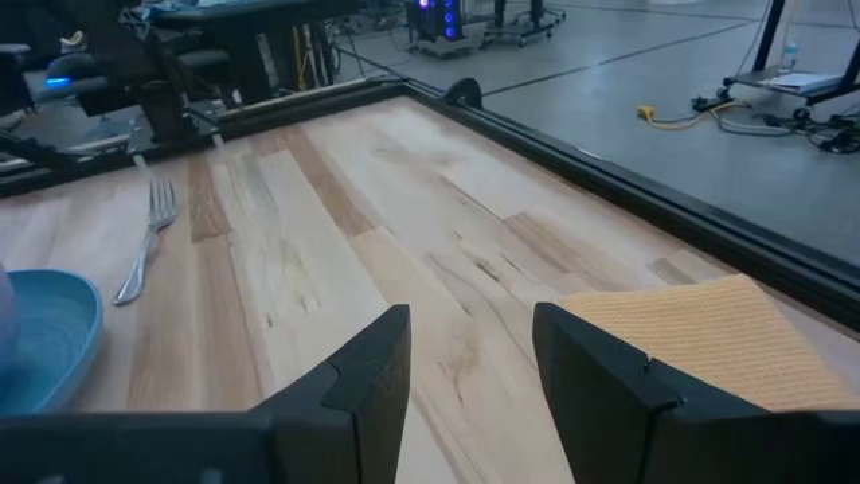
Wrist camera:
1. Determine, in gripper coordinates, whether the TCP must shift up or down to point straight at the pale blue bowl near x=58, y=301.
It's down.
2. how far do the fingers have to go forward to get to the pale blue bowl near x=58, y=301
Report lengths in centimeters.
20.3 centimeters in the pointing direction.
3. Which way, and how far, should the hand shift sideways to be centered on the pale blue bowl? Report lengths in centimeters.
Estimate: 30.2 centimeters to the left.
